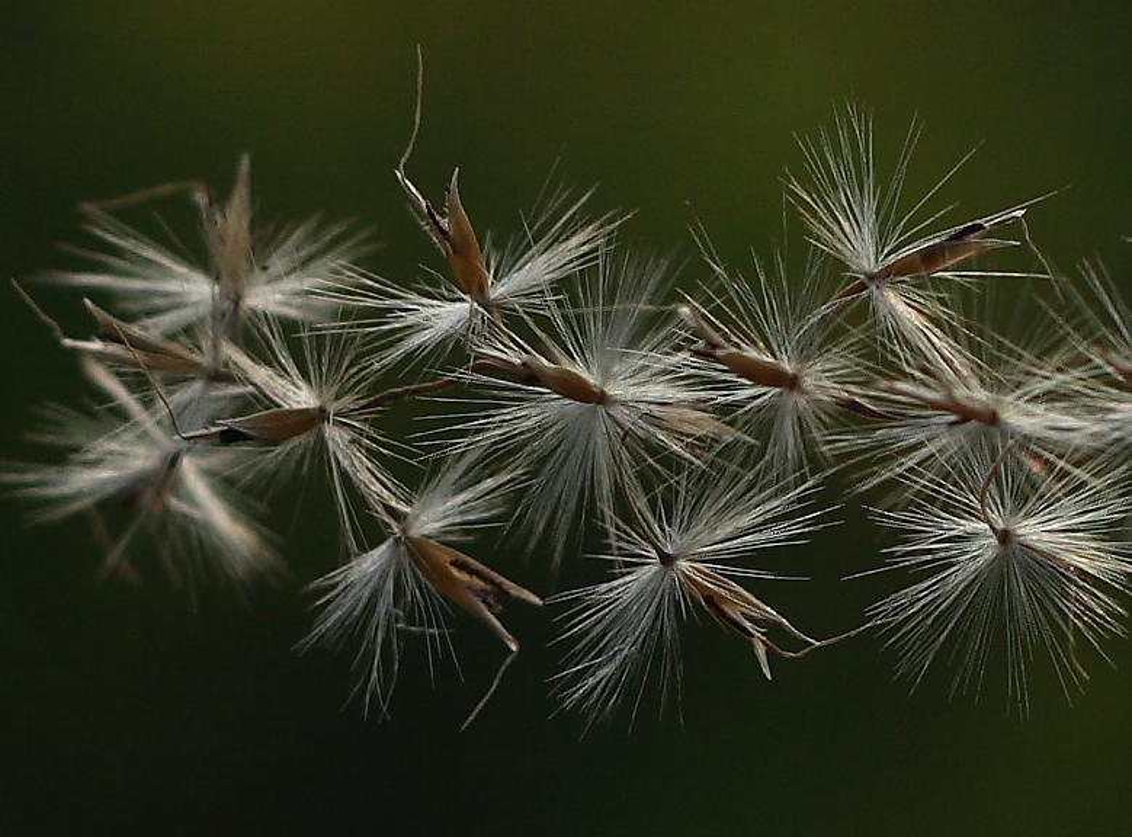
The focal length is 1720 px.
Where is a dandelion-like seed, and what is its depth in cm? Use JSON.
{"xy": [225, 269], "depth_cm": 6.2}
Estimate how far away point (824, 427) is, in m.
0.055
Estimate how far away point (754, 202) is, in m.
0.085
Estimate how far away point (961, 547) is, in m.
0.055
